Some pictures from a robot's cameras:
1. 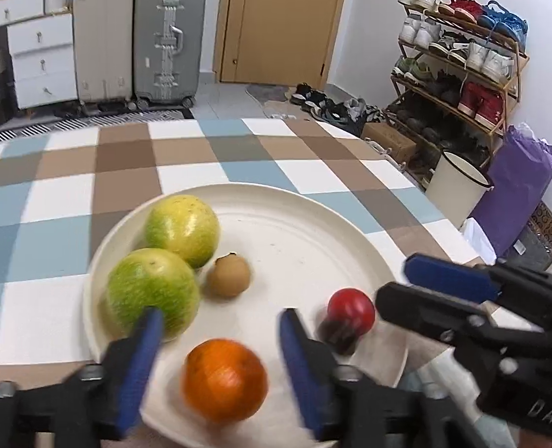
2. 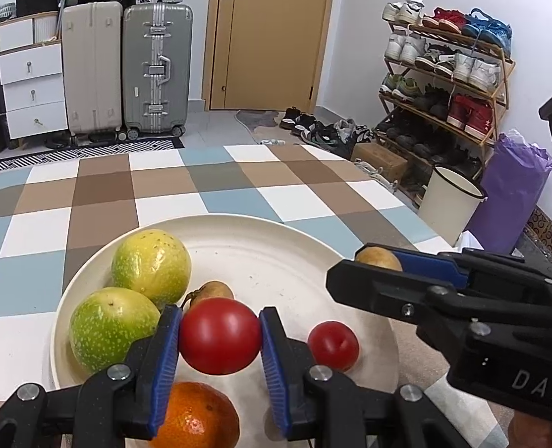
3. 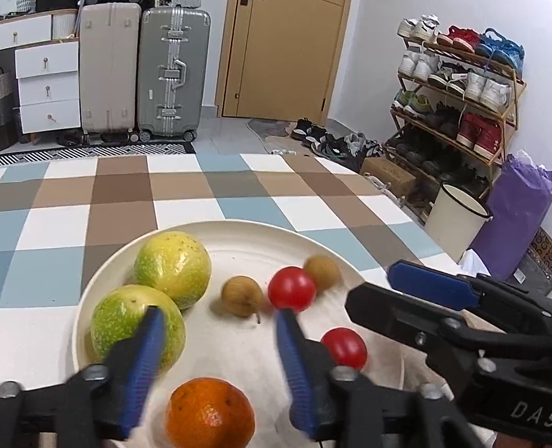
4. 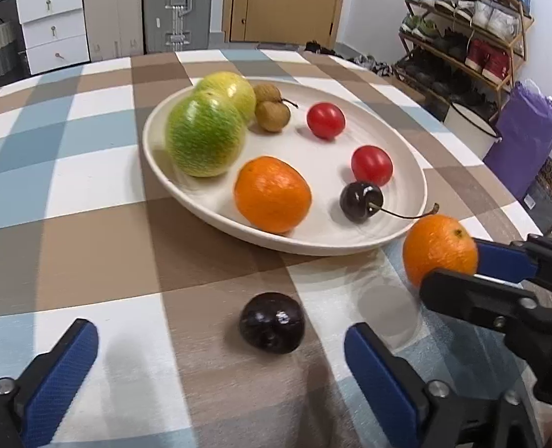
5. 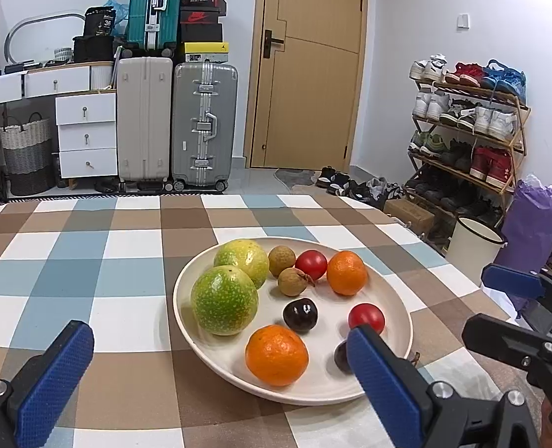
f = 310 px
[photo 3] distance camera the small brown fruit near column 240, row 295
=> 7.3 in.
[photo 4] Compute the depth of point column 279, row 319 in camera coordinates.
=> 4.5 in.
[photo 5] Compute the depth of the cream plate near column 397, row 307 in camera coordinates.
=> 10.0 in.
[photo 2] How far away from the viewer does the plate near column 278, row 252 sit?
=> 9.2 in.
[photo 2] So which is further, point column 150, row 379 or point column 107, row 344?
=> Point column 107, row 344.
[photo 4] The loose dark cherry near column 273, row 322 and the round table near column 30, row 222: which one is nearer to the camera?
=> The loose dark cherry.
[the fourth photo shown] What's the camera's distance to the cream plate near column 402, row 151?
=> 9.0 in.
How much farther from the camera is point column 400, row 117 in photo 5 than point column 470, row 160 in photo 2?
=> 28.4 in.
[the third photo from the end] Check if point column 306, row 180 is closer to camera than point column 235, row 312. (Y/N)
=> N.
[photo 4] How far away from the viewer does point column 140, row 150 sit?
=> 8.0 in.
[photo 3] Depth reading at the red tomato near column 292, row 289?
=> 7.4 in.
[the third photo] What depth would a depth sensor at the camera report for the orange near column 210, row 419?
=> 4.0 in.
